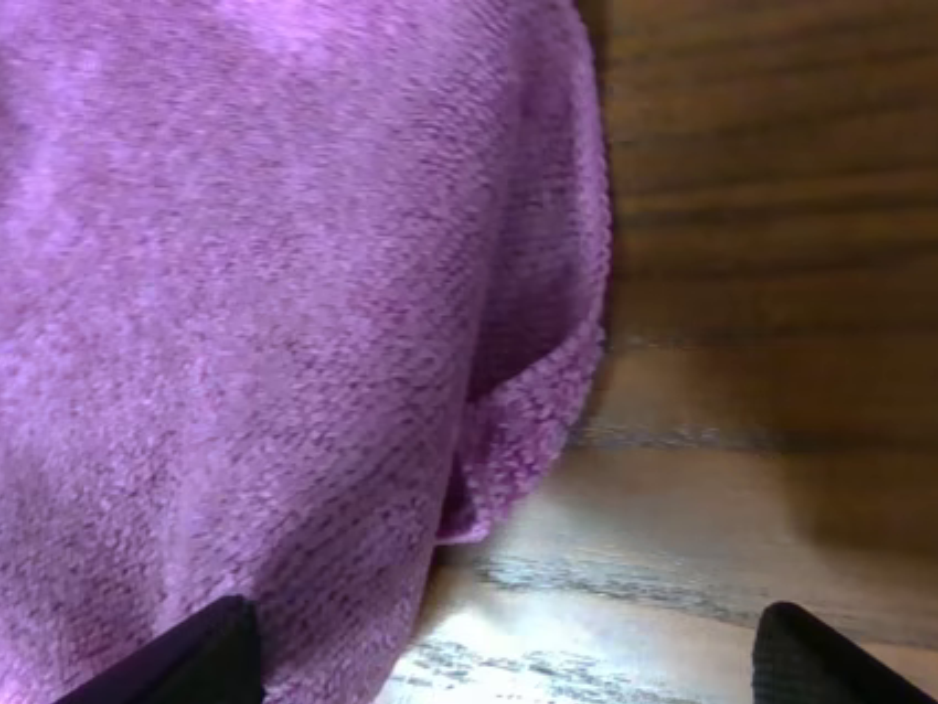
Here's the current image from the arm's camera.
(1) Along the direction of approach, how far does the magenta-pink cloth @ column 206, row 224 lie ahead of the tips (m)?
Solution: approx. 0.059 m
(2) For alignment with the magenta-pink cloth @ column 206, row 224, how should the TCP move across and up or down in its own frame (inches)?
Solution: 2.1 in left, then 1.8 in up
